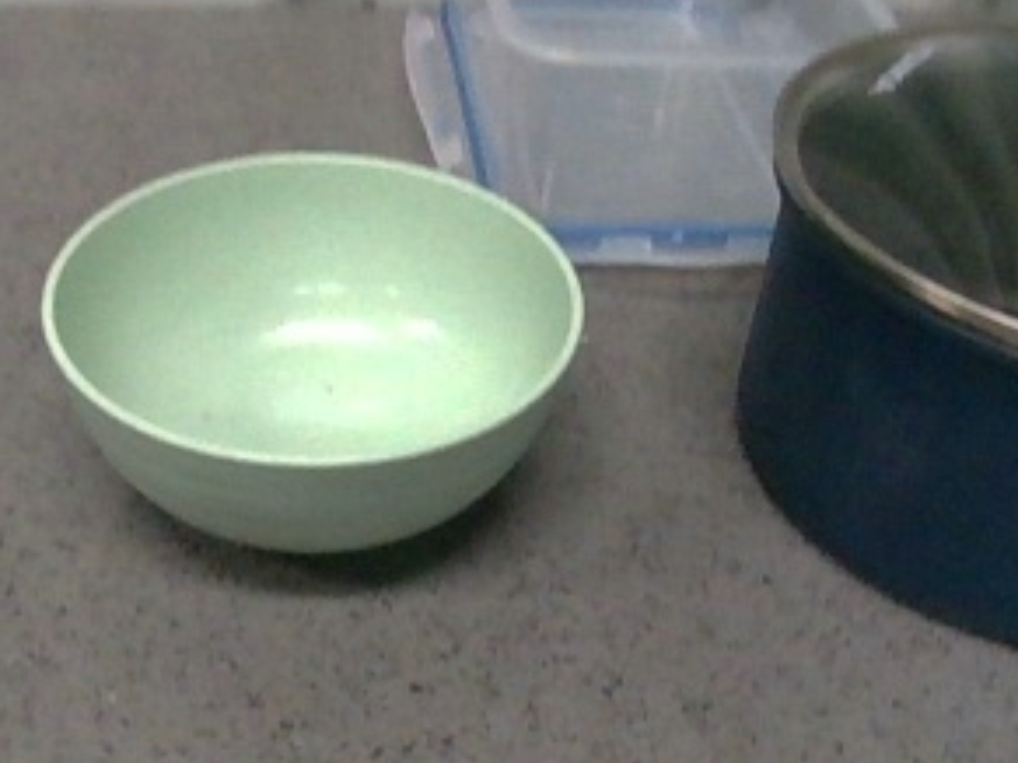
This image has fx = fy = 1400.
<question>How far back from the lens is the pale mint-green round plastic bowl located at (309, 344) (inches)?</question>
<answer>around 16.0 inches</answer>
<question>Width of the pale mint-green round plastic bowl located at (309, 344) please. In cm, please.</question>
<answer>around 13.0 centimetres</answer>
